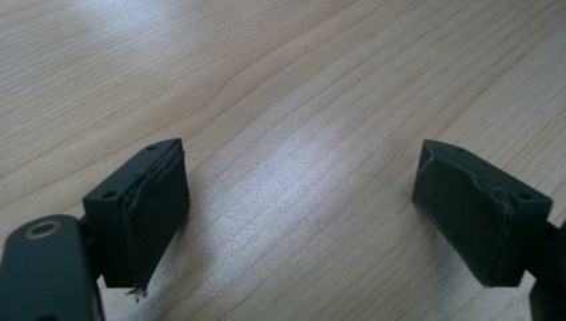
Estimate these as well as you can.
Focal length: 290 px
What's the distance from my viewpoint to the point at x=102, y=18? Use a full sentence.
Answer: The image puts the point at x=102, y=18 at a depth of 13.9 cm.
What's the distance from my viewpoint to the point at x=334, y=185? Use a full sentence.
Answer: The image puts the point at x=334, y=185 at a depth of 10.7 cm.
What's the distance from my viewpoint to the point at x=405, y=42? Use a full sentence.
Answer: The image puts the point at x=405, y=42 at a depth of 13.7 cm.
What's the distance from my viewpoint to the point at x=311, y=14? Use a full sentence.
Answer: The image puts the point at x=311, y=14 at a depth of 14.4 cm.
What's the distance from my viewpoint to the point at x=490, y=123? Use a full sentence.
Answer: The image puts the point at x=490, y=123 at a depth of 12.0 cm.
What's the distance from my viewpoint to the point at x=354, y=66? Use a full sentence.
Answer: The image puts the point at x=354, y=66 at a depth of 13.1 cm.
